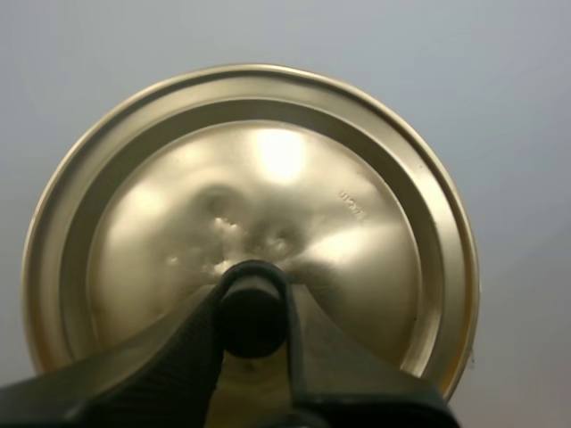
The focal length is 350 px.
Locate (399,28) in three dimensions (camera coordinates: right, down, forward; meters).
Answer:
(0.104, -0.179, 0.335)

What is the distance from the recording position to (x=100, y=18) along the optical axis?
0.324 metres

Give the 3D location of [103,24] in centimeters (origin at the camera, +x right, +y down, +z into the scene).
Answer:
(-17.9, -17.9, 32.6)

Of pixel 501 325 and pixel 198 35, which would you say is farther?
pixel 501 325

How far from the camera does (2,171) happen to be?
0.355m

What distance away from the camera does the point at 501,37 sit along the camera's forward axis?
1.130ft

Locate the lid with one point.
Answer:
(339, 224)

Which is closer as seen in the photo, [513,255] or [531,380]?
[513,255]

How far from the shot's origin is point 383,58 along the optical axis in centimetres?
34.2

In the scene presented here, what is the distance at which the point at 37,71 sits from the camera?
0.329m

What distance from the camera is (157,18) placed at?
1.071ft

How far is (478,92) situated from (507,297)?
273 mm

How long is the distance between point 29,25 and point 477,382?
69.1 centimetres

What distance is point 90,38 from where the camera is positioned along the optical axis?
0.327 metres

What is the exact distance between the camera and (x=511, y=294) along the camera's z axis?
45.5 centimetres

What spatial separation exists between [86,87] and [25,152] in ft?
0.314

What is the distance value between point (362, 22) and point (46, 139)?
0.337 meters

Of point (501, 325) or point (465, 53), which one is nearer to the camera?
point (465, 53)
